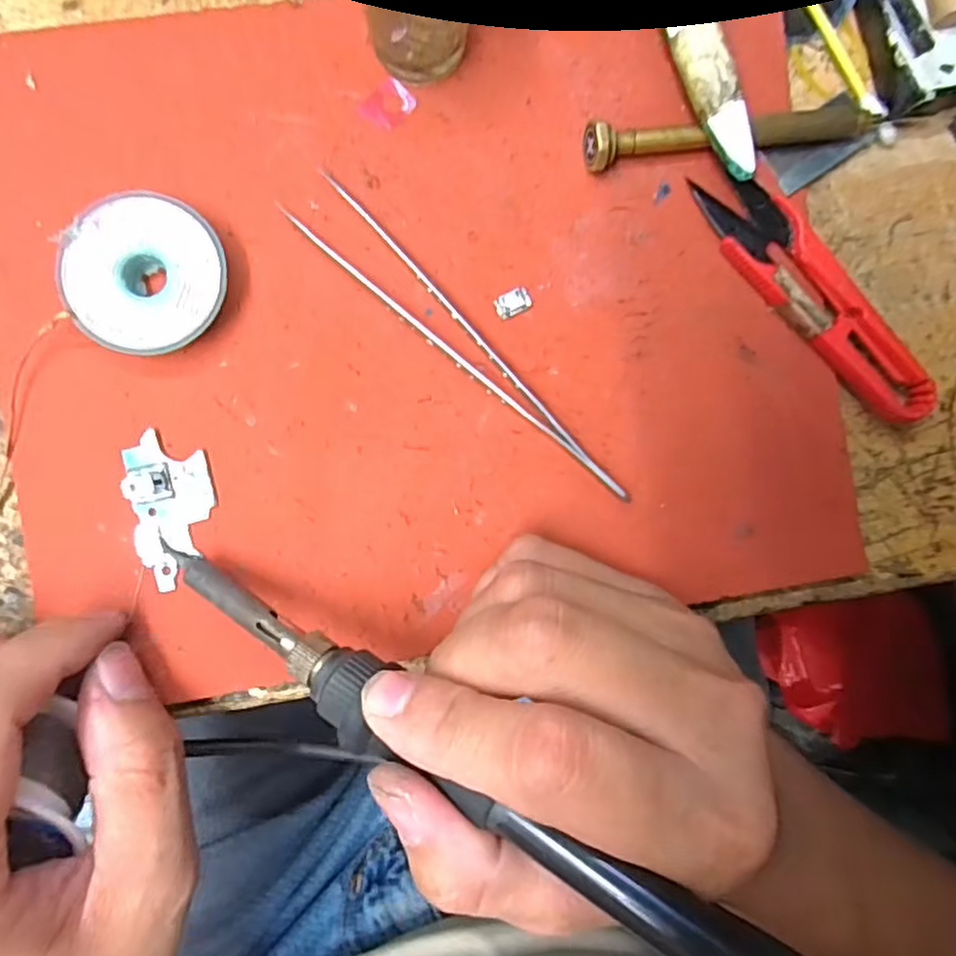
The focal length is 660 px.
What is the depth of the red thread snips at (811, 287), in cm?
20.7
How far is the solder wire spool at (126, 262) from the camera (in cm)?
19.1
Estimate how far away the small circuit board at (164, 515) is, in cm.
19.5
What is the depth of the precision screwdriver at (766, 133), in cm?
20.3
